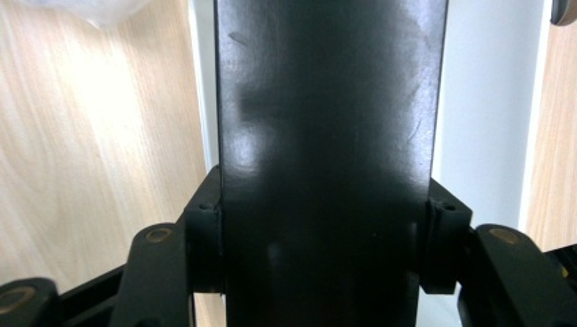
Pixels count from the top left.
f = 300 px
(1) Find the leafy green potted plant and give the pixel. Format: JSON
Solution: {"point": null}
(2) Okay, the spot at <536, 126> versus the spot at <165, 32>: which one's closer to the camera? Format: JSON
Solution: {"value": "spot at <165, 32>"}
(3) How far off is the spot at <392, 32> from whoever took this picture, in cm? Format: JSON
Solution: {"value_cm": 6.9}
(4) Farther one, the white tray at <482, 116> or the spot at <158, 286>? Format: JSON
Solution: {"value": "white tray at <482, 116>"}
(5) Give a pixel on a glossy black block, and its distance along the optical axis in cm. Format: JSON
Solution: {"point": [330, 102], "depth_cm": 7.2}
